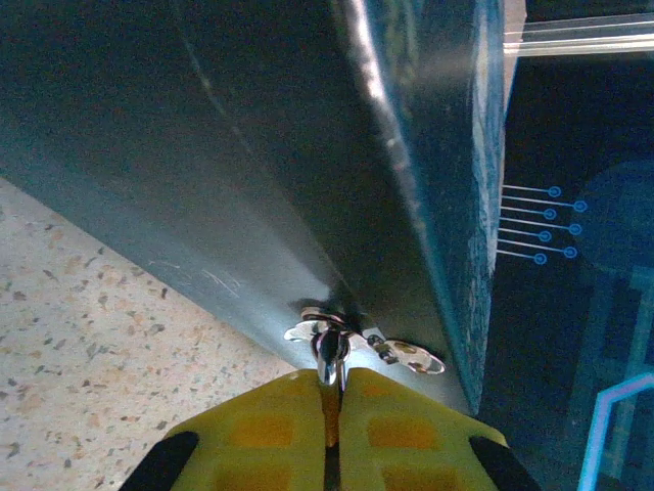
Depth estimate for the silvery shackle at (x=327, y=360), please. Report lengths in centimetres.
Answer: 8.3 cm.
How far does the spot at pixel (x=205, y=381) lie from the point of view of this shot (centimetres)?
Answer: 15.2 cm.
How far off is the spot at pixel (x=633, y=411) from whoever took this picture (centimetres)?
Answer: 54.8 cm.
